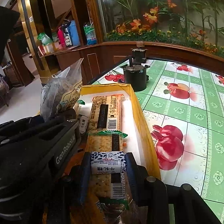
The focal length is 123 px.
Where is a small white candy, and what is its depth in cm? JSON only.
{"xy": [107, 163], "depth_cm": 11.2}
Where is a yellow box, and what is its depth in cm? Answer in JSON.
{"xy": [146, 125], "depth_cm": 15.4}
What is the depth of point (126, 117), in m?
0.228
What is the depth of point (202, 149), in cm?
15.4
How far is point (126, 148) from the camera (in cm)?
18.3
